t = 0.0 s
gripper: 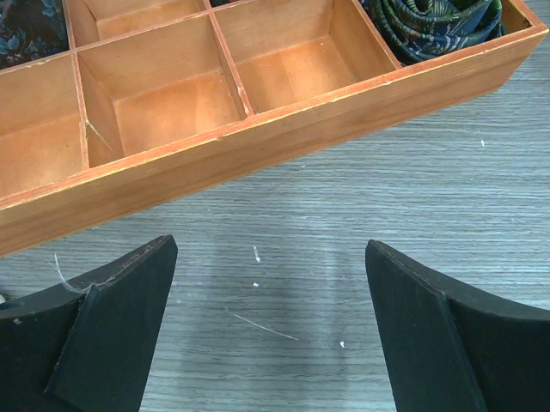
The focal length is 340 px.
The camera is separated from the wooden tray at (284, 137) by 19 centimeters.
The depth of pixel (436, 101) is 21 centimeters.
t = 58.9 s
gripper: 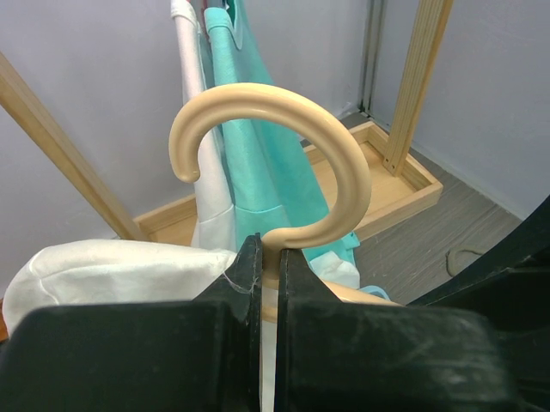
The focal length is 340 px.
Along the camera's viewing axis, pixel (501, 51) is 57 centimeters out.
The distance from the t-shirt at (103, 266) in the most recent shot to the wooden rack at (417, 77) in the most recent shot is 54 centimeters.
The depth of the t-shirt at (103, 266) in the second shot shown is 17 centimeters.
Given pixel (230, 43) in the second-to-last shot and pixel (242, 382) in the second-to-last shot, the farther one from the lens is pixel (230, 43) in the second-to-last shot.
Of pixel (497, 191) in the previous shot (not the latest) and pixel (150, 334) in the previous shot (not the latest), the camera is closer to pixel (150, 334) in the previous shot (not the latest).
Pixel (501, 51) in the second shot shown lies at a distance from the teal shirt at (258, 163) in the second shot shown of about 57 centimeters.
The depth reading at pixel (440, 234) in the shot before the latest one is 19 centimeters.
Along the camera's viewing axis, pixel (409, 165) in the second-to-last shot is 21 centimeters out.
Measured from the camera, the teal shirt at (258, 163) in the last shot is 24 centimeters away.
